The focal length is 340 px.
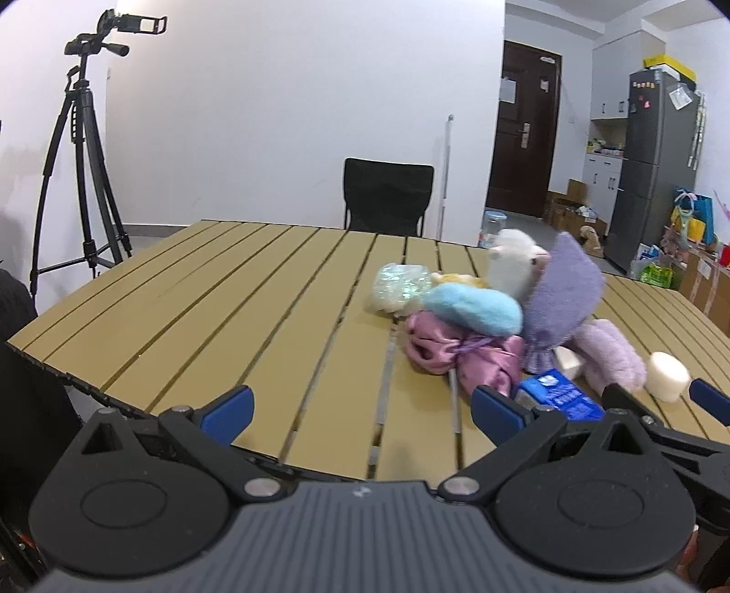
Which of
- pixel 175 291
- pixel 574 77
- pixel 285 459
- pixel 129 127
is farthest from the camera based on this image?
pixel 574 77

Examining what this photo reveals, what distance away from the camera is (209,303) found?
382 mm

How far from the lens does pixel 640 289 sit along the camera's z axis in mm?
559

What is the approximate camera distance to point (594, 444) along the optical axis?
6.9 centimetres

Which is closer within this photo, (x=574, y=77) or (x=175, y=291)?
(x=175, y=291)

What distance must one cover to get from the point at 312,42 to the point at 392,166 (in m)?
0.97

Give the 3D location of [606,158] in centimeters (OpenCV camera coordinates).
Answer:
(269.5, -163.4, 281.8)

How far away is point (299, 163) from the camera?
1.76m

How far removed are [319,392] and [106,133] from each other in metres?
2.80

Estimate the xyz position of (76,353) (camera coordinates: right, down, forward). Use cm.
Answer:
(-30.5, 5.0, 26.4)

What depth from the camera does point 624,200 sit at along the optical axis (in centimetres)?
222.8

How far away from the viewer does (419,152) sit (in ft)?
5.38

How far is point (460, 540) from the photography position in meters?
0.04

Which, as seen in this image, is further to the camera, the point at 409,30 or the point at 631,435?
the point at 409,30

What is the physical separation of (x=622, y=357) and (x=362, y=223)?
1218 mm

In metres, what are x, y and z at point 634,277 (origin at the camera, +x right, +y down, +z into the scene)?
(1.983, -0.208, 1.910)

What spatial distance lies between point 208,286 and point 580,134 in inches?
176.35

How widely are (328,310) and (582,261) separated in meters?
0.28

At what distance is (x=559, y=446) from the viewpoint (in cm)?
8.1

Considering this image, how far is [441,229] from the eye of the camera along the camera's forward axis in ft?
5.92

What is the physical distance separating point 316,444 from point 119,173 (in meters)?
2.69

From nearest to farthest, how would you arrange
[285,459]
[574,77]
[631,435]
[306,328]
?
[631,435] → [285,459] → [306,328] → [574,77]
